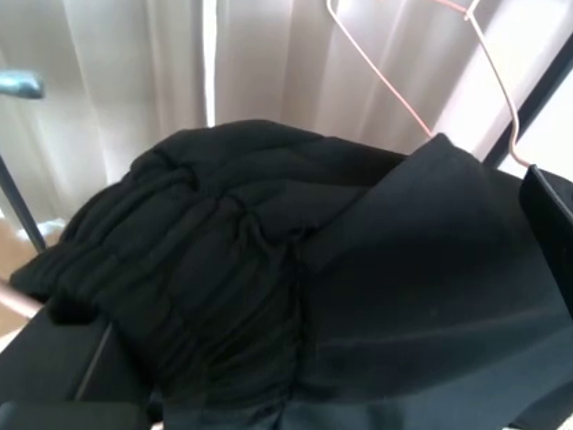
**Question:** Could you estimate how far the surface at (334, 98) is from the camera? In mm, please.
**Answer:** 730

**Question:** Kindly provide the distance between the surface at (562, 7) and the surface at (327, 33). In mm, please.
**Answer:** 311

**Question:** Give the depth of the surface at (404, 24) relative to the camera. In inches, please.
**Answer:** 23.8

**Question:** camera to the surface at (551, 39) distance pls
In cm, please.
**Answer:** 54.4

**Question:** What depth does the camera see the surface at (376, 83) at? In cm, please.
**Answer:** 71.6

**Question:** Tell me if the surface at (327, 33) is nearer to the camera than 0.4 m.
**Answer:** No

